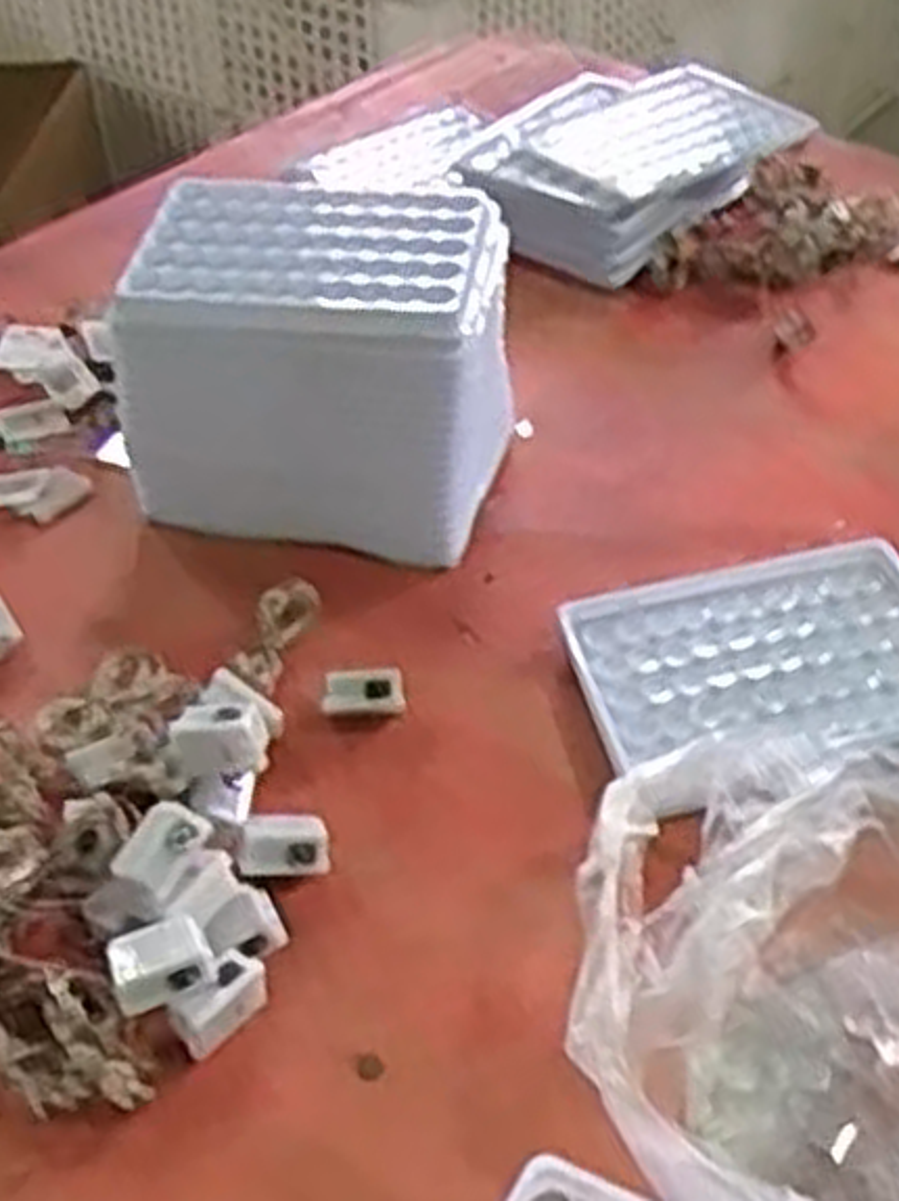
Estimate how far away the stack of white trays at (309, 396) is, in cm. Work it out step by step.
Edges: (114, 371), (511, 374)
Actual span ~ 15.3 cm
Span in the image = sqrt((511 - 114)**2 + (374 - 371)**2) = 397 px
Focal length ~ 1560 px
Distance from the camera = focal length * actual span / span in the image = 1560 * 15.3 / 397 = 60.1 cm
